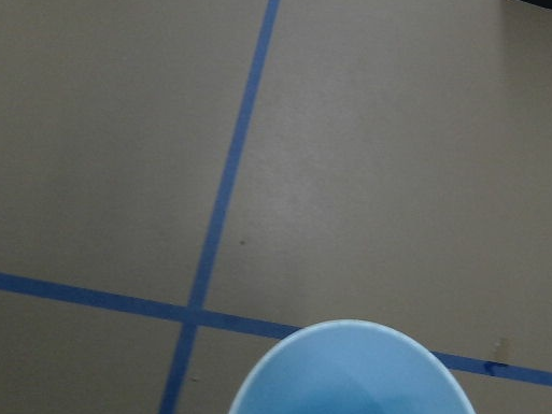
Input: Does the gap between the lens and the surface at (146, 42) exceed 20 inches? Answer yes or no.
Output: no
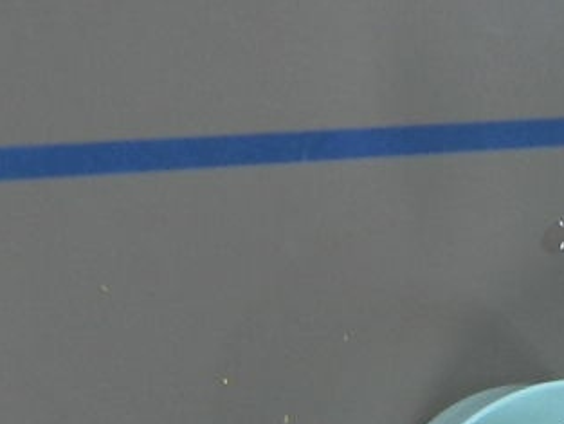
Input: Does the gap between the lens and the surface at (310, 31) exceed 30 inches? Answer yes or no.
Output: no
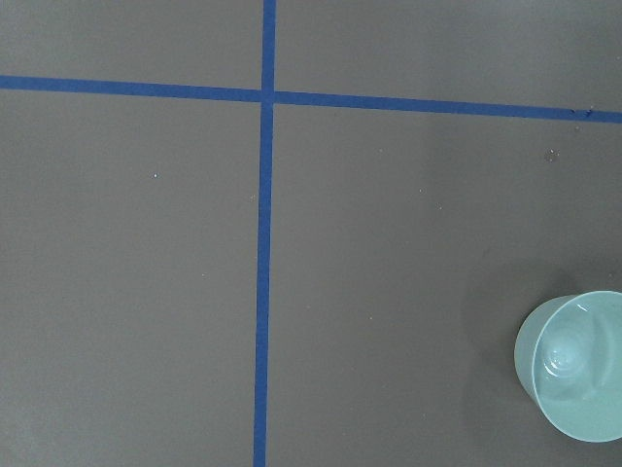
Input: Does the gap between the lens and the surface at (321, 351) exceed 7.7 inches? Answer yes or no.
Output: yes
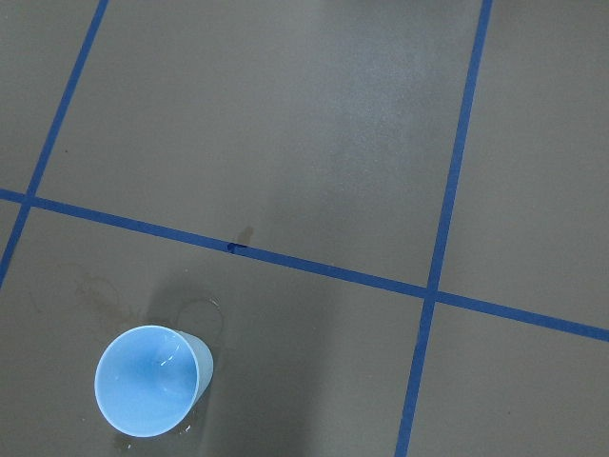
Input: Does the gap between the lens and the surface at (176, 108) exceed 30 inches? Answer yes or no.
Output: no
